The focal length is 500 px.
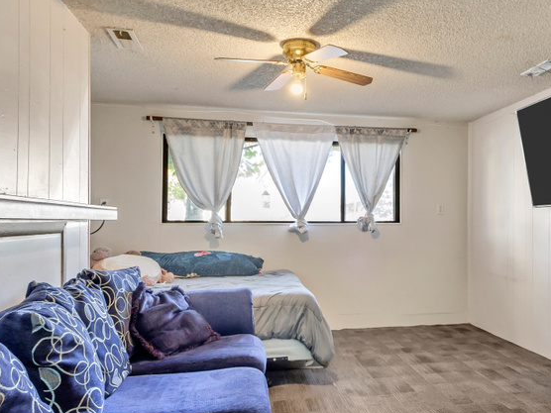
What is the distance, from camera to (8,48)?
2129 millimetres

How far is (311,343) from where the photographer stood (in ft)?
11.5

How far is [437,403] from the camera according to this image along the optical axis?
2906mm

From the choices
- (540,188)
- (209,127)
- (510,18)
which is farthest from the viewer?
(209,127)

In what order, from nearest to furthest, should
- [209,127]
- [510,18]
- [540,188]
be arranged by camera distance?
[510,18] → [540,188] → [209,127]

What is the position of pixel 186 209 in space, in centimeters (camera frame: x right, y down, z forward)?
(-85, 4, 518)

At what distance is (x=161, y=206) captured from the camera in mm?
5111

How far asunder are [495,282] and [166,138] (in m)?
3.54

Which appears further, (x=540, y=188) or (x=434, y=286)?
(x=434, y=286)

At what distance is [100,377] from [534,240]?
3.70 m

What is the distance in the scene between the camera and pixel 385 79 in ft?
12.7

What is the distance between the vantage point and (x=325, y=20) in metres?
2.78

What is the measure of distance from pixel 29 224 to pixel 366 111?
136 inches

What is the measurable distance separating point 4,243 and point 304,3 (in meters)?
1.73

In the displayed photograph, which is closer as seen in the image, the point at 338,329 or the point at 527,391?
the point at 527,391

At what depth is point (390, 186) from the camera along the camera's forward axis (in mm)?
5372

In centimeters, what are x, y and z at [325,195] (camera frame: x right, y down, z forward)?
(55, -11, 529)

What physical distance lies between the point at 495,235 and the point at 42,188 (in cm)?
401

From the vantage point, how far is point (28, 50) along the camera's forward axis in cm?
233

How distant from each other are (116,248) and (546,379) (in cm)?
397

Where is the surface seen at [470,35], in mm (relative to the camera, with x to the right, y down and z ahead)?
(1155, -1015, 2850)

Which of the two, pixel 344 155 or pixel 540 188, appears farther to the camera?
pixel 344 155

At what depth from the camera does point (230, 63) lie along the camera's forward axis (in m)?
3.65
